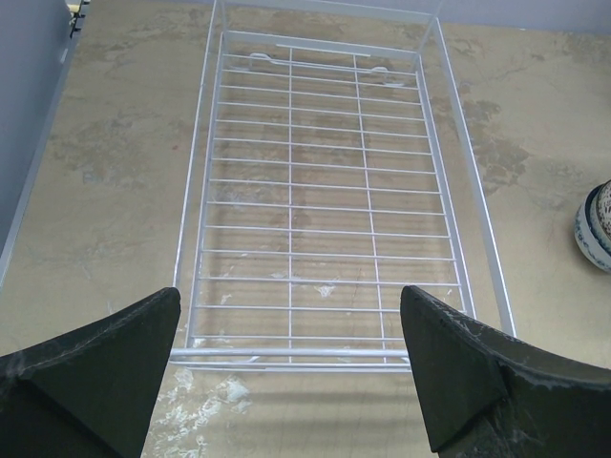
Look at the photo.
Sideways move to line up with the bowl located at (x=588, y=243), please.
right by 31.9 cm
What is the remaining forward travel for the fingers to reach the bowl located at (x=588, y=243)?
18.2 cm
